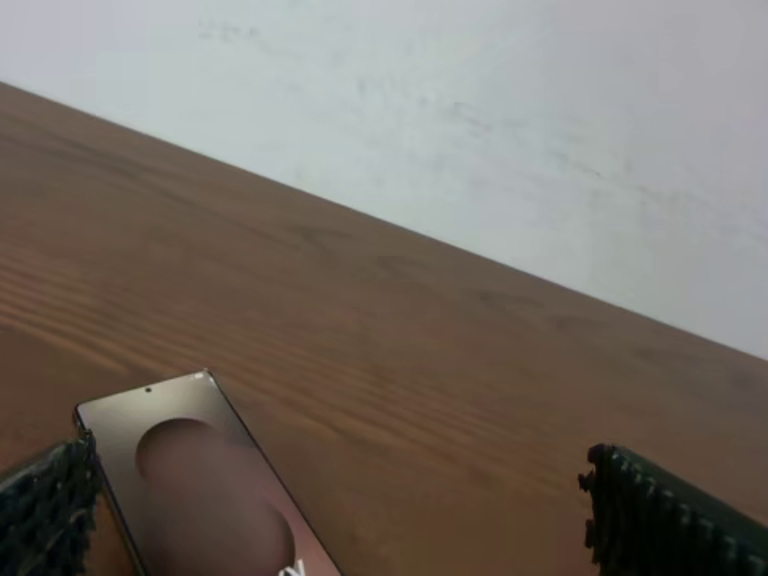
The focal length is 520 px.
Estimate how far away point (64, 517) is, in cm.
8.3
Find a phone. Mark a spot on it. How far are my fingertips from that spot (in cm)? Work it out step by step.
Where the fingertips would meet: at (351, 472), depth: about 9.5 cm
Phone: at (212, 520), depth: about 24.4 cm
Forward = object depth - fingertip depth = 24.4 - 9.5 = 14.9 cm
Right of the fingertips: about -6.7 cm
Down from the fingertips: about 7.6 cm
Total distance = sqrt(forward^2 + right^2 + down^2) = sqrt(14.9^2 + (-6.7)^2 + 7.6^2) = 18.0 cm
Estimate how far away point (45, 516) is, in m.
0.078
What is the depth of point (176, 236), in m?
0.441
